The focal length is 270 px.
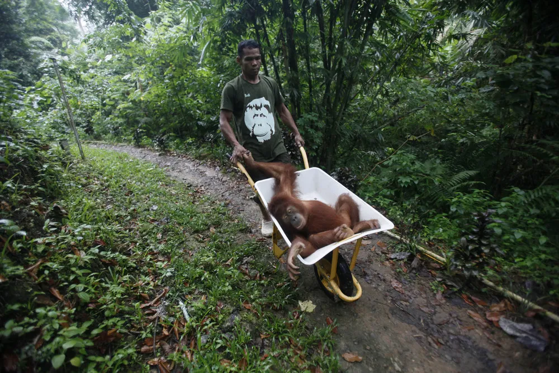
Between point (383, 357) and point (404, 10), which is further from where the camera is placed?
point (404, 10)

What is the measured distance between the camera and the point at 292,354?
2012 mm

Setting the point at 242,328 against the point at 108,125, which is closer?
the point at 242,328

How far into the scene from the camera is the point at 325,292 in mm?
2479

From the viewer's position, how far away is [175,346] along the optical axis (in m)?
2.04

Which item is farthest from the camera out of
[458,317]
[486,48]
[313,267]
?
[486,48]

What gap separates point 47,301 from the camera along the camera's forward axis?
73.1 inches

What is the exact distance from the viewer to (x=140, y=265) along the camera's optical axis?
2748 millimetres

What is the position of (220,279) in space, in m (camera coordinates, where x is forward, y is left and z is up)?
(2.62, 0.58, -0.91)

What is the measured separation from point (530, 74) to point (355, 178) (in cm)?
213

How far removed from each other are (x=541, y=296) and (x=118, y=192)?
513 cm

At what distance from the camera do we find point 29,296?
1799mm

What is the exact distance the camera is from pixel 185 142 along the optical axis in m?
7.98

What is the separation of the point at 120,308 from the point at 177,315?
450mm

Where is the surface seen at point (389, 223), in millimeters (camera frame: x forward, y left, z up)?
(2072, -858, -287)

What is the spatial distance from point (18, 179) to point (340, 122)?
442cm

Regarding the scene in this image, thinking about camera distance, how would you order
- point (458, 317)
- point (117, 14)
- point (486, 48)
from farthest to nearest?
point (117, 14)
point (486, 48)
point (458, 317)

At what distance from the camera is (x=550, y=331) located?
188 cm

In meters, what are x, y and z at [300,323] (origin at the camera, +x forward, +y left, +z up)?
(2.28, -0.18, -1.17)

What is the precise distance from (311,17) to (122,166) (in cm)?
460

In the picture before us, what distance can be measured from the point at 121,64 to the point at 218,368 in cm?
1178

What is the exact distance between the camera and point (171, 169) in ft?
21.0

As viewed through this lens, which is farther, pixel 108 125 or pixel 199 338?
pixel 108 125
